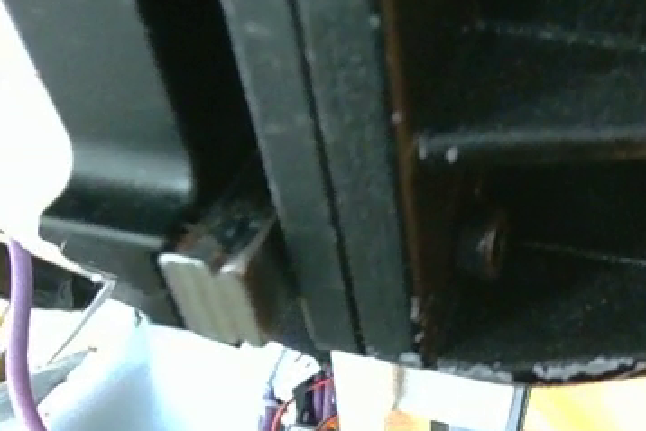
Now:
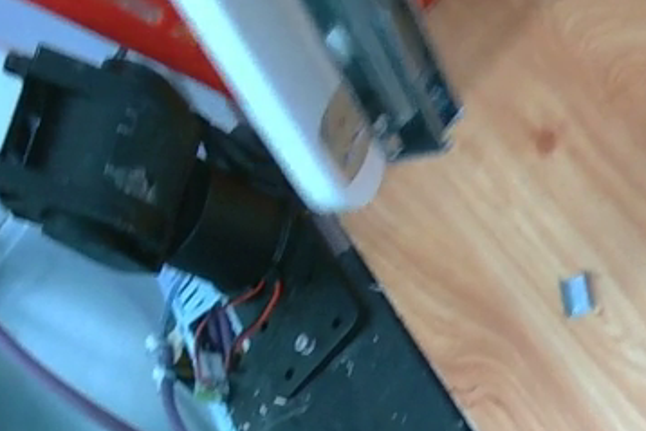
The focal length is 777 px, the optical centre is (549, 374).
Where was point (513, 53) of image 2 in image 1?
out of view
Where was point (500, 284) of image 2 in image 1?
[619, 411]
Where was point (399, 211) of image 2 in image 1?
hidden
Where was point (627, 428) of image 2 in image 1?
out of view
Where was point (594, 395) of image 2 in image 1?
out of view
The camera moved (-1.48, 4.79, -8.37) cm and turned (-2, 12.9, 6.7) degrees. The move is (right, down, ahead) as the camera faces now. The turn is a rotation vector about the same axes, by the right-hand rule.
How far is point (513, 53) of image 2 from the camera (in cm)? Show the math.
Match in image 1: out of view, so can't triangulate
Depth ≈ 40.8 cm
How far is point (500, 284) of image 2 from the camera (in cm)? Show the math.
Match in image 1: (619, 411)
Lens distortion: small
Without the rotation = (619, 411) rotated by (2, -12.9, -6.7) degrees = (446, 386)
Parallax in y = 386 - 284 = 102 px
Pixels from centre = 386 - 374 = 12 px
Depth = (focal length · move down - pixels from centre · move ahead) / parallax = (777 · 4.79 - 12 · (-8.37)) / 102 = (3721.83 - (-100.44)) / 102 = 3822.27 / 102 = 37.5 cm
